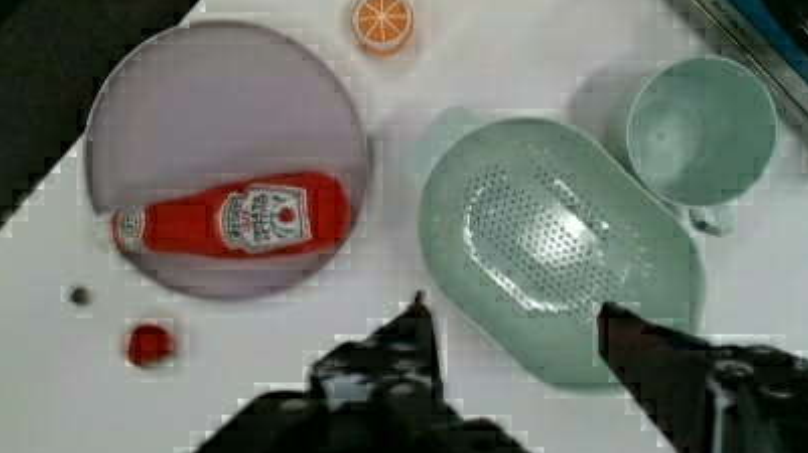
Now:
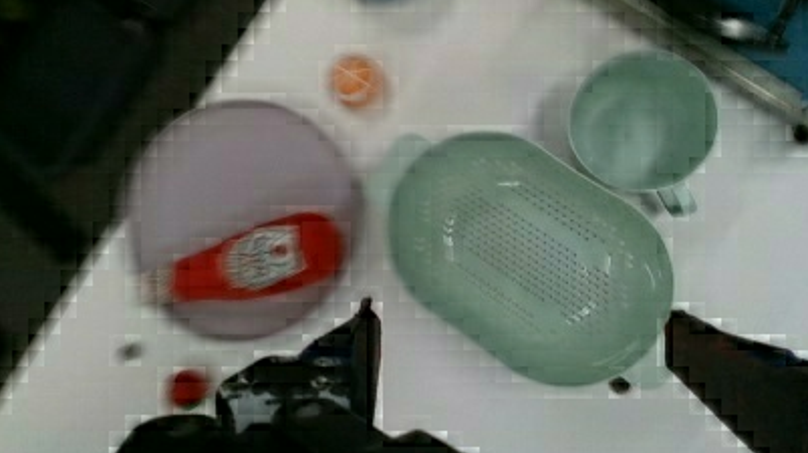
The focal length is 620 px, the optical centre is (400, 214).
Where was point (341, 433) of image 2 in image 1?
on the gripper
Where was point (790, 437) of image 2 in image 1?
on the gripper
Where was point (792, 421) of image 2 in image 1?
on the gripper
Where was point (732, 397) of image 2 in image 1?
on the gripper
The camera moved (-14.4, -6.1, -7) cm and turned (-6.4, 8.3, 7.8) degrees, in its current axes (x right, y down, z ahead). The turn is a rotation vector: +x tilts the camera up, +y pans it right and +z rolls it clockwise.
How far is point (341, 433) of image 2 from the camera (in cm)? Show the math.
Match in image 1: it moves with the camera, so can't triangulate
Estimated depth ≈ 9.6 cm
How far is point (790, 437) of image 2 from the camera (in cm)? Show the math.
Match in image 1: it moves with the camera, so can't triangulate
Estimated depth ≈ 11.9 cm
